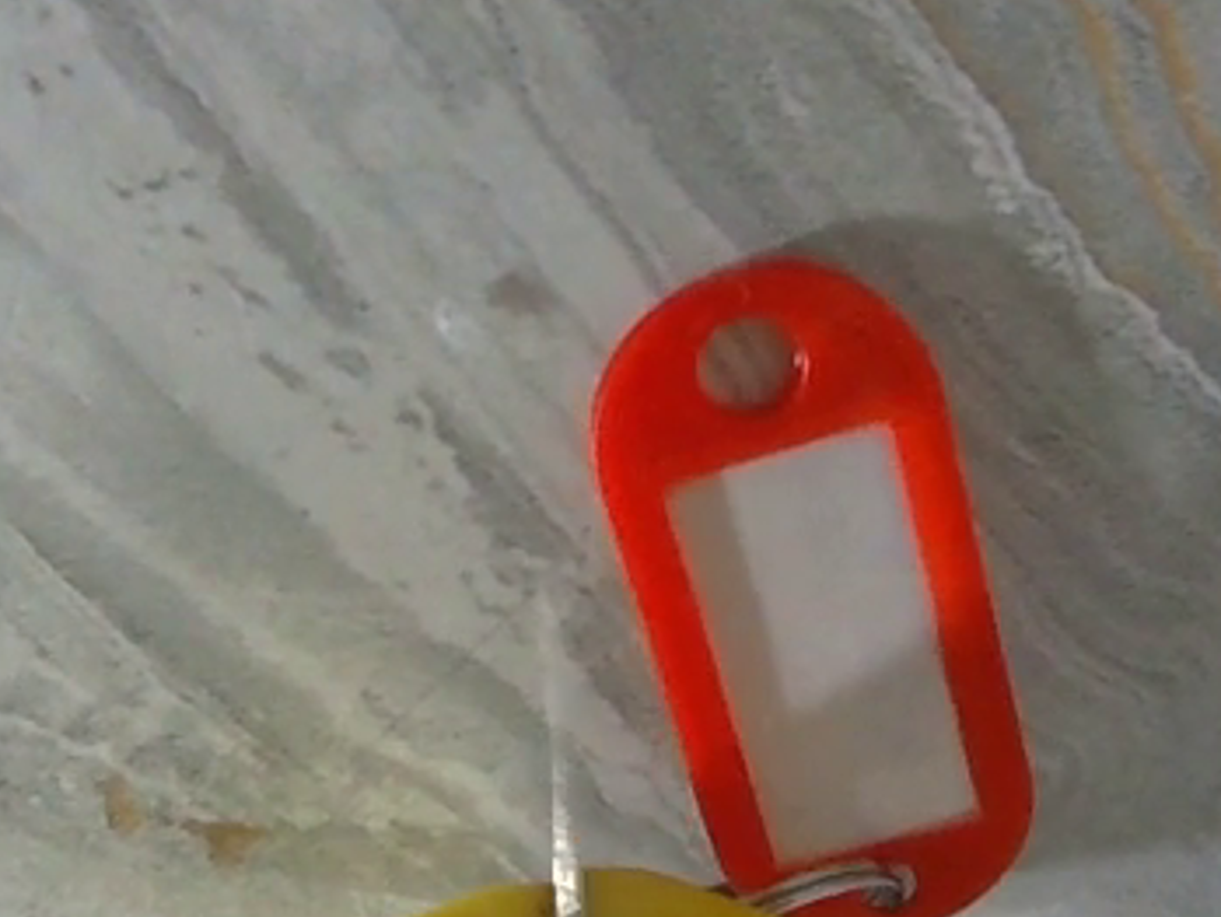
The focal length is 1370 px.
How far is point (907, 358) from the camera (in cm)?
8.3
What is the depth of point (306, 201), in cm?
8.0
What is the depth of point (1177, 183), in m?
0.082
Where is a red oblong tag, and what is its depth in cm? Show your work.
Position in the image: (666, 432)
Edges: (653, 647), (982, 553)
Size in pixels = √((982 - 653)² + (647 - 553)²) = 342 px
True size ≈ 2.2 cm
Distance from the camera = focal length × true size / size in pixels = 1370 × 2.2 / 342 = 8.8 cm
